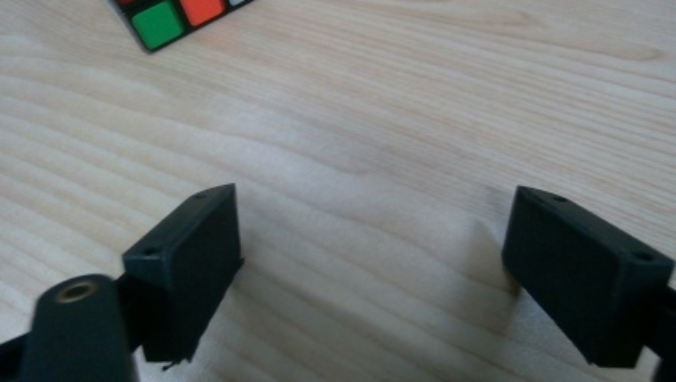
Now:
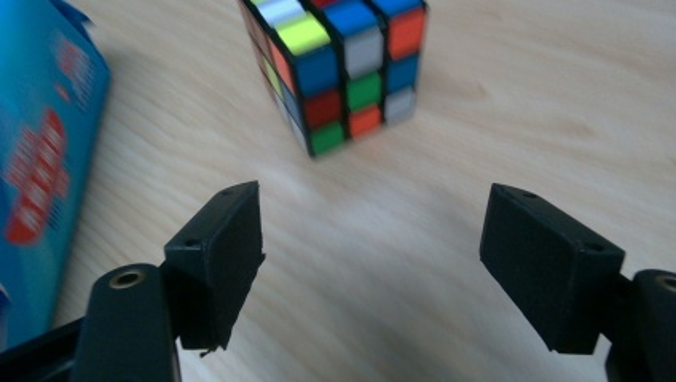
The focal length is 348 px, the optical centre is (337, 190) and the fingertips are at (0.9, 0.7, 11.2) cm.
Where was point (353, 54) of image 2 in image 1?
out of view
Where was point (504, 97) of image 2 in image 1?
out of view
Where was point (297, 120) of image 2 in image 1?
[116, 9]
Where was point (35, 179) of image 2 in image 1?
out of view
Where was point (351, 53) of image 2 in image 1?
out of view
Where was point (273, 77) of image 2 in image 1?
out of view
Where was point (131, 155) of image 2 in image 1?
out of view
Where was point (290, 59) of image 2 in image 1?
out of view
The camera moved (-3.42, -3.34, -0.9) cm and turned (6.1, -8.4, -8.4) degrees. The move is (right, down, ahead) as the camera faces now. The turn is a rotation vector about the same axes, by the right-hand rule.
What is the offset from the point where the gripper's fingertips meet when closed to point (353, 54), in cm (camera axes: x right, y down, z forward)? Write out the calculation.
In image 1: out of view, so can't triangulate
Estimated depth ~ 12.7 cm
Right of the camera = (x - centre x) * depth / focal length = (353 - 337) * 12.7 / 348 = 0.6 cm
Down from the camera = (y - centre y) * depth / focal length = (54 - 190) * 12.7 / 348 = -5.0 cm
From the fingertips = (right, down, depth) - fingertips = (0.6, -5.0, 12.7) - (0.9, 0.7, 11.2) = (-0.3, -5.7, 1.5) cm
Between the fingers? no
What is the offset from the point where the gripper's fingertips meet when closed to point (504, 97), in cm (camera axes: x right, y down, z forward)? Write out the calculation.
In image 1: out of view, so can't triangulate
Estimated depth ~ 16.9 cm
Right of the camera = (x - centre x) * depth / focal length = (504 - 337) * 16.9 / 348 = 8.1 cm
Down from the camera = (y - centre y) * depth / focal length = (97 - 190) * 16.9 / 348 = -4.5 cm
From the fingertips = (right, down, depth) - fingertips = (8.1, -4.5, 16.9) - (0.9, 0.7, 11.2) = (7.2, -5.2, 5.7) cm
Between the fingers? no
